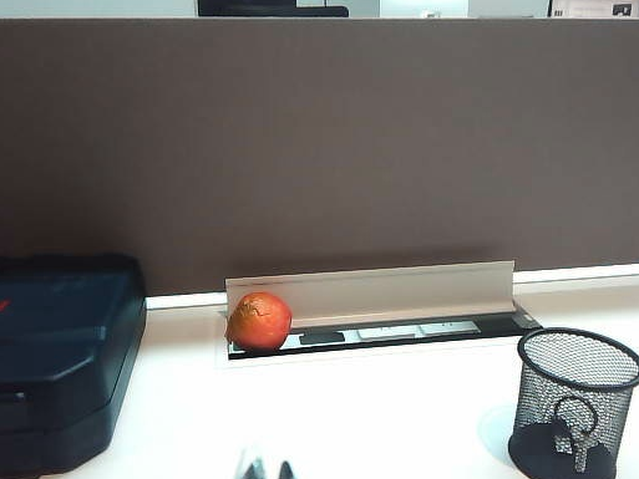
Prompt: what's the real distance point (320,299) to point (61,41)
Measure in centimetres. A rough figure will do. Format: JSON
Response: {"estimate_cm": 40}

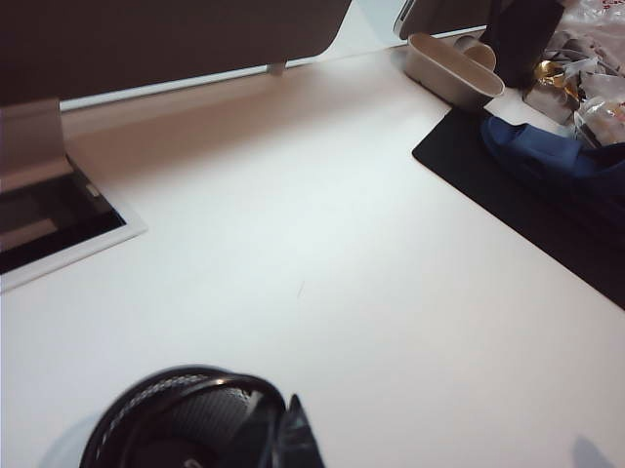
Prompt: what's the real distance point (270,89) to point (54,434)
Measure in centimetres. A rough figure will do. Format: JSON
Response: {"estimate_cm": 47}

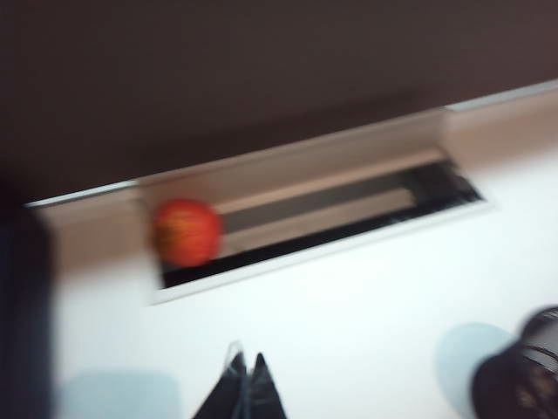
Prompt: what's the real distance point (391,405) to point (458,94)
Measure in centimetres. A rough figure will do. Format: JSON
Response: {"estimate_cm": 38}

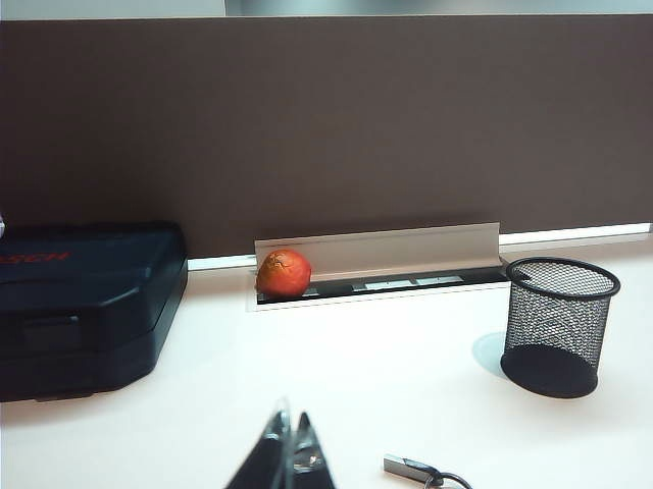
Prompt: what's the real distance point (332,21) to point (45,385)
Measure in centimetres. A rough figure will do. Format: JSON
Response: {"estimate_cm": 52}

